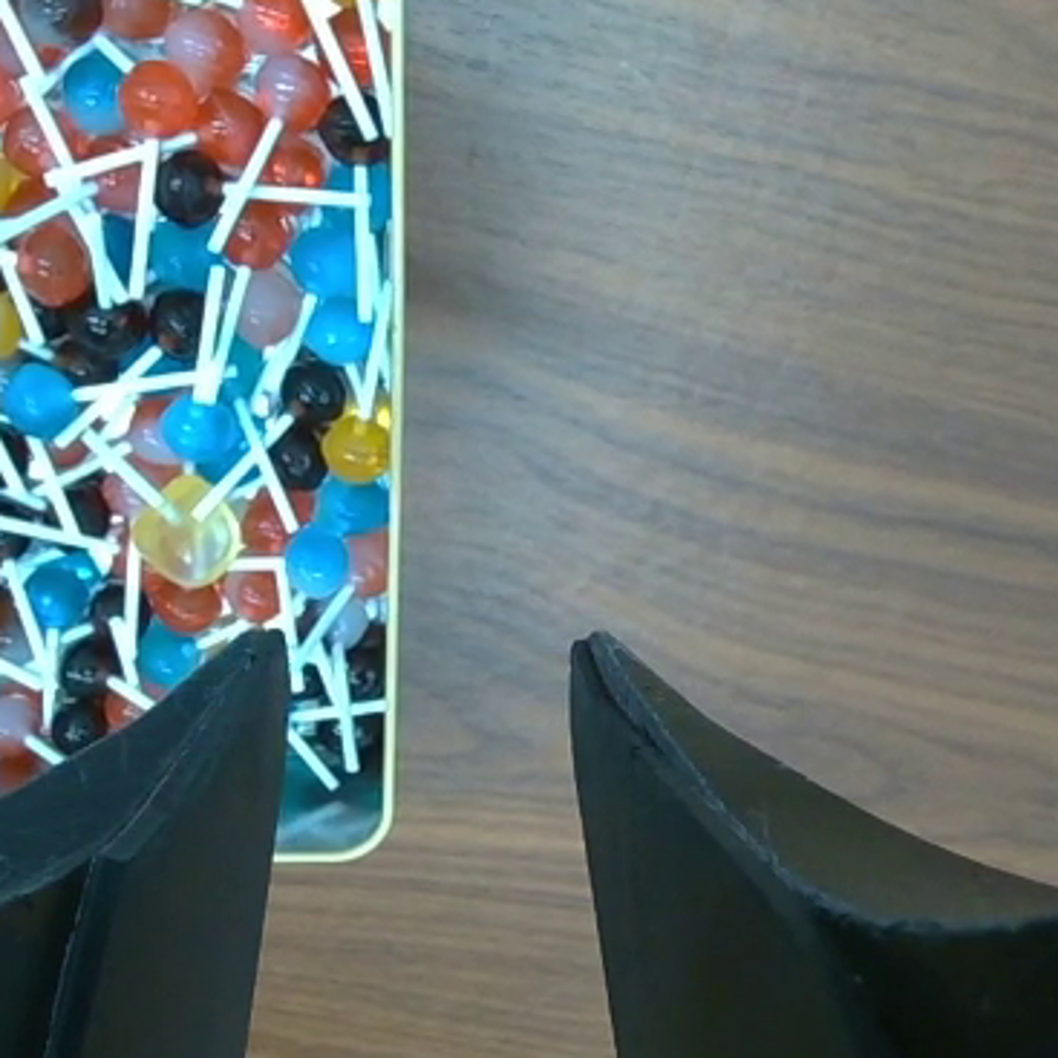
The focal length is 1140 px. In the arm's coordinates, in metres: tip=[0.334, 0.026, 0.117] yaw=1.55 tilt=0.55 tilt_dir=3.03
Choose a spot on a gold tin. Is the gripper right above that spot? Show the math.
Gold tin: pixel (390, 384)
Spot straight below the gripper: (404, 464)
Error right in the picture: about -0.002 m
Error up in the picture: about 0.017 m
Picture right, in the arm's axes = (cos(yaw), sin(yaw)) = (cos(1.55), sin(1.55)) = (0.021, 1.000)
Picture up, in the arm's axes = (-sin(yaw), cos(yaw)) = (-1.000, 0.021)
Move = error right * picture right + error up * picture up = -0.002 * (0.021, 1.000) + 0.017 * (-1.000, 0.021) = (-0.017, -0.002) m
Goal = tip + move = (0.334, 0.026) + (-0.017, -0.002) = (0.317, 0.024) m
Distance to move = sqrt((-0.017)^2 + (-0.002)^2) = 0.017 m
Lined up (within 0.02 m)? 0.017 < 0.02, so yes
